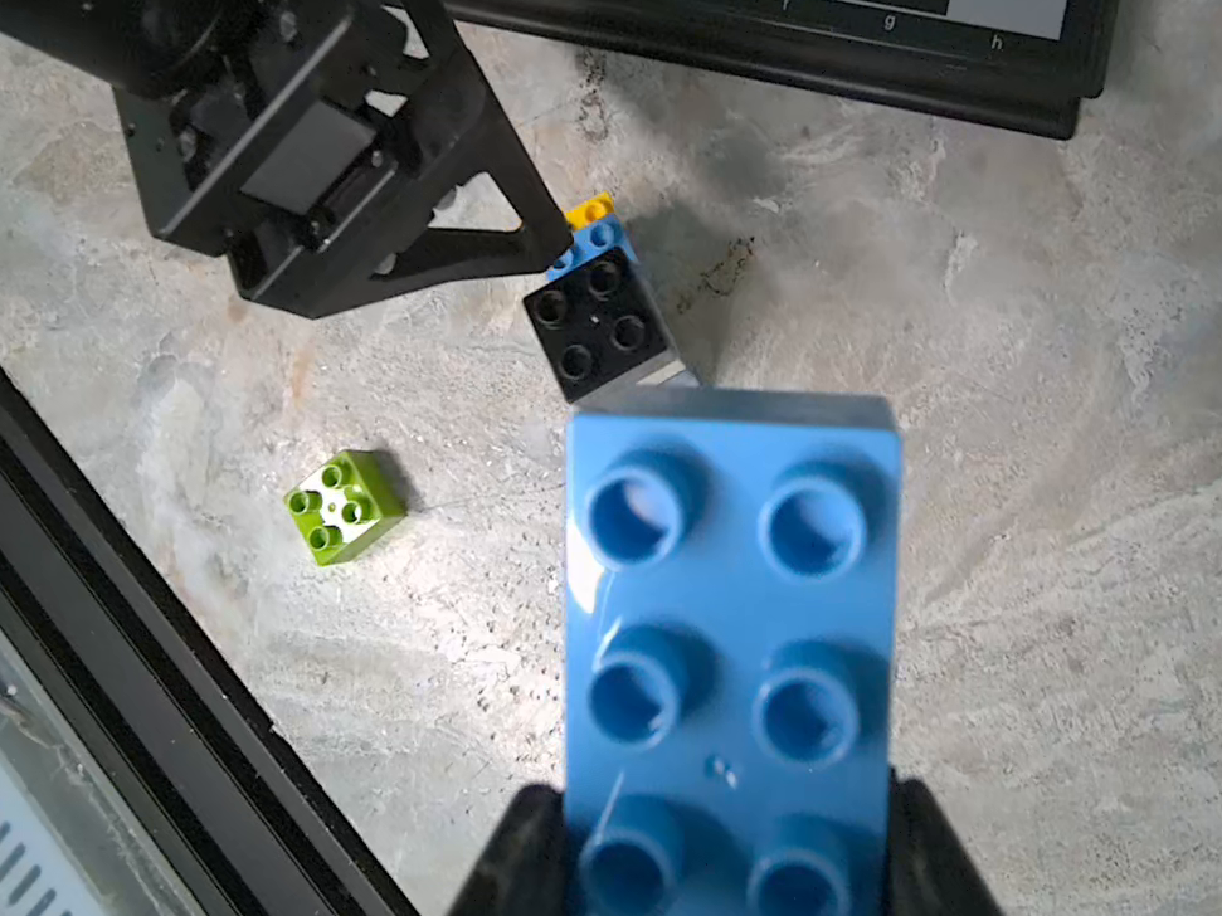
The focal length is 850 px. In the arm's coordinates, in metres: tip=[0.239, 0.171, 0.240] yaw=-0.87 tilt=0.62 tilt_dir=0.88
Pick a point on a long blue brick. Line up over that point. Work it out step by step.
Long blue brick: pixel (730, 643)
Where the gripper would land: (713, 825)
Gap right in the picture ≈ 0.003 m
Gap up in the picture ≈ 0.022 m
Picture right, in the arm's axes = (cos(yaw), sin(yaw)) = (cos(-0.87), sin(-0.87)) = (0.645, -0.764)
Picture up, in the arm's axes = (-sin(yaw), cos(yaw)) = (0.764, 0.645)
Move = gap right * picture right + gap up * picture up = 0.003 * (0.645, -0.764) + 0.022 * (0.764, 0.645) = (0.019, 0.012) m
Goal = tip + move = (0.239, 0.171) + (0.019, 0.012) = (0.258, 0.183) m
Distance to move = sqrt(0.019^2 + 0.012^2) = 0.022 m
Lined up before the move (within 0.02 m)? 0.022 >= 0.02, so no
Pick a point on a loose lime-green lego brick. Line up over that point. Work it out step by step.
Loose lime-green lego brick: pixel (346, 505)
Where the gripper would land: (713, 825)
Gap right in the picture ≈ -0.174 m
Gap up in the picture ≈ 0.023 m
Picture right, in the arm's axes = (cos(yaw), sin(yaw)) = (cos(-0.87), sin(-0.87)) = (0.645, -0.764)
Picture up, in the arm's axes = (-sin(yaw), cos(yaw)) = (0.764, 0.645)
Move = gap right * picture right + gap up * picture up = -0.174 * (0.645, -0.764) + 0.023 * (0.764, 0.645) = (-0.095, 0.148) m
Goal = tip + move = (0.239, 0.171) + (-0.095, 0.148) = (0.144, 0.319) m
Distance to move = sqrt((-0.095)^2 + 0.148^2) = 0.176 m
Lined up before the move (within 0.02 m)? 0.176 >= 0.02, so no
